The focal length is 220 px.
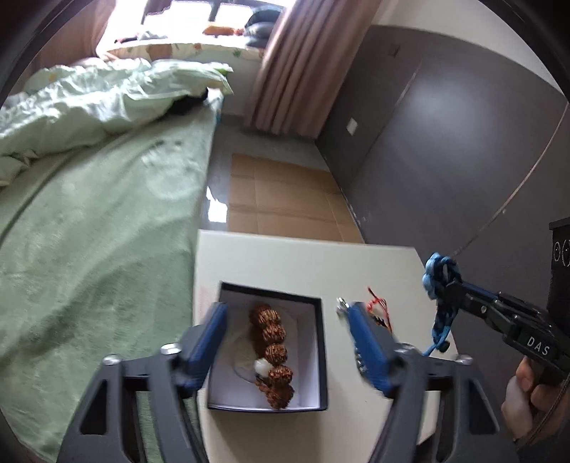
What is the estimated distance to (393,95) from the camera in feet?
2.808

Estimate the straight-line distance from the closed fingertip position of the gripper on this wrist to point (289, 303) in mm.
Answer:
97

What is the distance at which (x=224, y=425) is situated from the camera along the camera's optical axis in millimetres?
158

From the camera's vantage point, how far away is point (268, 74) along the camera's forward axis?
1.123 meters

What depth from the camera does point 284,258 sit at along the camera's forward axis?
0.313m

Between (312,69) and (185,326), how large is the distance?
1578 millimetres

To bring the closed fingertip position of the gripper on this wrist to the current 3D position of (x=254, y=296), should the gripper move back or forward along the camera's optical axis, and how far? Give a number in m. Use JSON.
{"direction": "forward", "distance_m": 0.082}

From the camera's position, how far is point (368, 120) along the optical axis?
1.062 metres

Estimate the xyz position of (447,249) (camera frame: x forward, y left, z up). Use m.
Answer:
(0.649, -0.591, -0.009)

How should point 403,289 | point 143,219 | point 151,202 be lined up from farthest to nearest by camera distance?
point 403,289, point 151,202, point 143,219

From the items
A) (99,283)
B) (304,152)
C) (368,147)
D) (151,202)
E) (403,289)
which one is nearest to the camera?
(99,283)

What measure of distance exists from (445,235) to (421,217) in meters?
0.140

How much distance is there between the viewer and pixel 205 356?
7.6cm

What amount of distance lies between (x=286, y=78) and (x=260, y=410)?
1610mm

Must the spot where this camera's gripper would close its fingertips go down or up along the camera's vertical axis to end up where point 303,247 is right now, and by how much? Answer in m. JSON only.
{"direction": "up", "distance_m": 0.035}

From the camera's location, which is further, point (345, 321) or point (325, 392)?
point (345, 321)

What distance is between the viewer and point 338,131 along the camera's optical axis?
1.360 meters

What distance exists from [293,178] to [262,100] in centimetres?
64.3

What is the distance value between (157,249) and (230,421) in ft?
0.735

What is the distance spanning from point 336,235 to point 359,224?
0.189m

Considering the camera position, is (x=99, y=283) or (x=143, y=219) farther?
(x=143, y=219)

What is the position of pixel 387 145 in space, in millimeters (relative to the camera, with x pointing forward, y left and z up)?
(946, -514, 517)

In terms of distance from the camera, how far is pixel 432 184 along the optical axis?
714mm

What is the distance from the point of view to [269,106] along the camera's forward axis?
4.259 ft

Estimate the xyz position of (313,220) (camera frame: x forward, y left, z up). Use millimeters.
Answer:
(1080, -133, 133)

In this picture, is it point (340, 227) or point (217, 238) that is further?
point (340, 227)

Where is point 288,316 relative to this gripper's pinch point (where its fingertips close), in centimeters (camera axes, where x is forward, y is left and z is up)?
(11.3, -0.2, -4.4)
